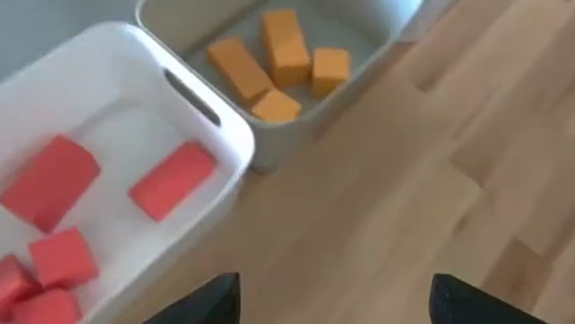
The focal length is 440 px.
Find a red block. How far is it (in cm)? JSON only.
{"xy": [58, 174], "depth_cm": 30.5}
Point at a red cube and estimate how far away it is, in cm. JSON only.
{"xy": [4, 284], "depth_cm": 26.7}
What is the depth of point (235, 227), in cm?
33.2
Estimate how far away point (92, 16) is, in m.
0.384
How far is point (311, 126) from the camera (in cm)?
33.9
